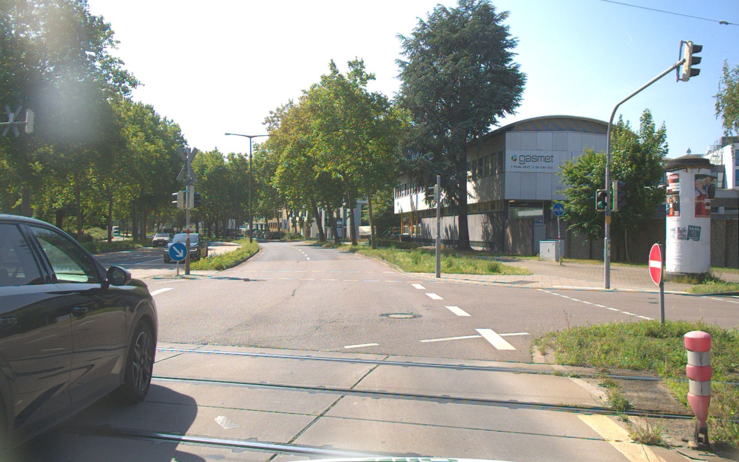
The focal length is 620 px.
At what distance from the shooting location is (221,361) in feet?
24.2

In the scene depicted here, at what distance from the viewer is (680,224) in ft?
72.6

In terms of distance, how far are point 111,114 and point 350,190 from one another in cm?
2022

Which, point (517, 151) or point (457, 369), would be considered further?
point (517, 151)

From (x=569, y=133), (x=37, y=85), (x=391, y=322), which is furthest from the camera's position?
(x=569, y=133)

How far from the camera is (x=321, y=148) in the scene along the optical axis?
44079 millimetres

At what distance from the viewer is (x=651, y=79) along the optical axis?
15.9 meters

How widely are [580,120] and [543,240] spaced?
15.7 m

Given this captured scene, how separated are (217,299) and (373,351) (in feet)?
20.3

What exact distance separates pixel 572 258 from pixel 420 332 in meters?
27.5

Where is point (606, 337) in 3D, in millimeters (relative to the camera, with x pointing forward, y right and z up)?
(8668, 3213, -1461)

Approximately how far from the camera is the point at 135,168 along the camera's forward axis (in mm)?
53311

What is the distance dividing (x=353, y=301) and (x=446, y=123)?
35.9m

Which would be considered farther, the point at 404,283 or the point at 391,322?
the point at 404,283

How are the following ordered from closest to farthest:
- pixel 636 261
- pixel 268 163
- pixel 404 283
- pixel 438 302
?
pixel 438 302 < pixel 404 283 < pixel 636 261 < pixel 268 163

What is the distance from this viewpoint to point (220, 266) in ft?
83.7

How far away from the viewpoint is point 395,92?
45320 millimetres

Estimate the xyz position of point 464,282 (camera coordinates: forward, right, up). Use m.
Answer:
(19.35, 2.77, -1.63)

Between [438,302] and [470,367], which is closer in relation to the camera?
[470,367]

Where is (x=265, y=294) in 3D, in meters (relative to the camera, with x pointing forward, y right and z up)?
(14.56, -2.58, -1.50)

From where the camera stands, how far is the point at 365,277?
67.5ft

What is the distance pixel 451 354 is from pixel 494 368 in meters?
0.95

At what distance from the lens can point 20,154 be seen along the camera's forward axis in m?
35.2
